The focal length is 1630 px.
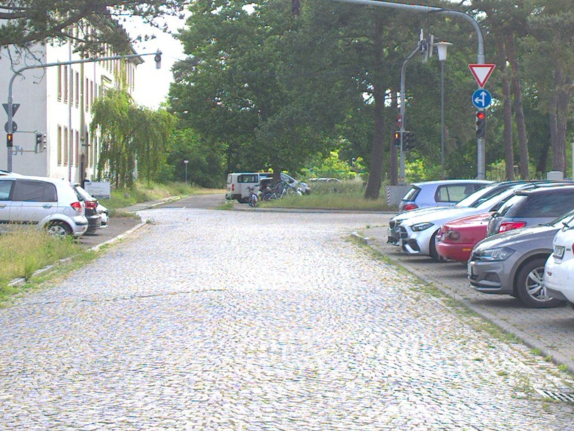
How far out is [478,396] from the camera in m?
11.9

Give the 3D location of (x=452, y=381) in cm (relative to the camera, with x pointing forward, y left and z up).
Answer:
(1265, -128, -127)

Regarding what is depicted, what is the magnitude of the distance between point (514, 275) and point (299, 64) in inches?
2323

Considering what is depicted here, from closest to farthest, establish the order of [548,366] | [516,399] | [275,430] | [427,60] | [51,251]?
1. [275,430]
2. [516,399]
3. [548,366]
4. [51,251]
5. [427,60]

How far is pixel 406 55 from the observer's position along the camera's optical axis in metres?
78.1

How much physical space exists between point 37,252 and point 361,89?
48.6m

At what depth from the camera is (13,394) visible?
38.2 ft

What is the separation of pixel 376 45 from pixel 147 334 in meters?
63.5

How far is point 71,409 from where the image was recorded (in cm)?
1070

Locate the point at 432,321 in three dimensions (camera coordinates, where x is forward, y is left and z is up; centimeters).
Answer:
(1773, -158, -114)

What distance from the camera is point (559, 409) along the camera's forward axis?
11.6 metres

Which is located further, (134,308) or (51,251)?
(51,251)

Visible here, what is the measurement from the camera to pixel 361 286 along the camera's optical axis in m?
22.8

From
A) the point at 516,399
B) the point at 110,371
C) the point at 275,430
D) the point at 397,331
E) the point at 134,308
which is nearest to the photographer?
the point at 275,430

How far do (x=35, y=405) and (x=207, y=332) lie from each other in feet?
15.7

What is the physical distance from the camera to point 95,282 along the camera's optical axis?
23.2 metres

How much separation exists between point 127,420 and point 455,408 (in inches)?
95.9

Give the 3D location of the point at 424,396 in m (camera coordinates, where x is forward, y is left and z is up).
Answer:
(11.82, -0.99, -1.30)

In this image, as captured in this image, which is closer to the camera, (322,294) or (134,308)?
(134,308)

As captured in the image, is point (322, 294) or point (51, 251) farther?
point (51, 251)

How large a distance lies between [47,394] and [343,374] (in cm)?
247

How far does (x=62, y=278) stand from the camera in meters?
24.6

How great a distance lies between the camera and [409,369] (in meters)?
13.1
